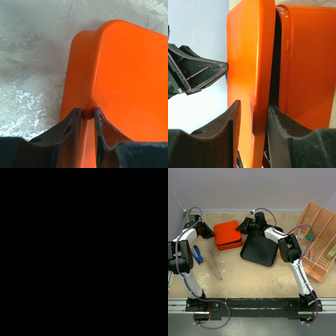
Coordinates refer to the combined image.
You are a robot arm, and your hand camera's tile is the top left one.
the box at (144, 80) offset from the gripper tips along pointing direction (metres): 0.04
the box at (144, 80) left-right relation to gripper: right
